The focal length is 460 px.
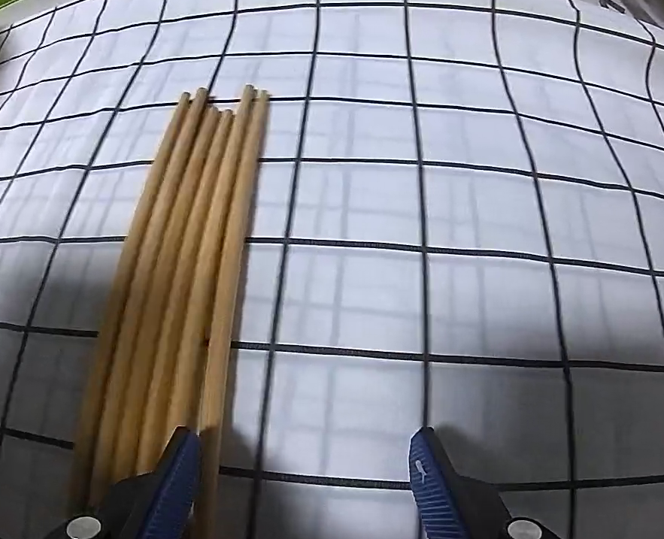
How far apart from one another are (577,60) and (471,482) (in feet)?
0.755

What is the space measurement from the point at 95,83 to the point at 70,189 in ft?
0.268

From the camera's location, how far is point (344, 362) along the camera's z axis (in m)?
0.136

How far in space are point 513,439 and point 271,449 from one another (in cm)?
7.2

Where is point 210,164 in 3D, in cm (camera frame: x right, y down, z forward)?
(-4.7, -4.2, 17.4)

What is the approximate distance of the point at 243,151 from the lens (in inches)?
7.04

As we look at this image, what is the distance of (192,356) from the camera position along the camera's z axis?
0.134m

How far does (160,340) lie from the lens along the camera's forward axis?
13.7 cm

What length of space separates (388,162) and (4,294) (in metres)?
0.161

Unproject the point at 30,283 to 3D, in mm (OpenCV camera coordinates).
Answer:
(-117, 2, 153)

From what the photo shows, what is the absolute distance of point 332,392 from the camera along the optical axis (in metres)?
0.131

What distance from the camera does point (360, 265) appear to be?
15.3cm

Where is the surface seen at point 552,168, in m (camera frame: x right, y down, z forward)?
(0.092, -0.044, 0.175)

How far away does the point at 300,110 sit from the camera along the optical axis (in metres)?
0.194

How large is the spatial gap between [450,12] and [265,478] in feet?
0.777

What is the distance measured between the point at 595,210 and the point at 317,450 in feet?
0.461

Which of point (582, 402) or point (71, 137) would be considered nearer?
point (582, 402)

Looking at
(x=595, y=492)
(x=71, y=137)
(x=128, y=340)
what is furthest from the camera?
(x=71, y=137)

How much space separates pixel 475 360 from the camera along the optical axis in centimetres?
13.6

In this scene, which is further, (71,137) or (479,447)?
(71,137)

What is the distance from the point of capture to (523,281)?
14.9 cm

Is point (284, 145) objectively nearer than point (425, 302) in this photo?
No

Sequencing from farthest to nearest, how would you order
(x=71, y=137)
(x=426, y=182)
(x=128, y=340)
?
(x=71, y=137)
(x=426, y=182)
(x=128, y=340)
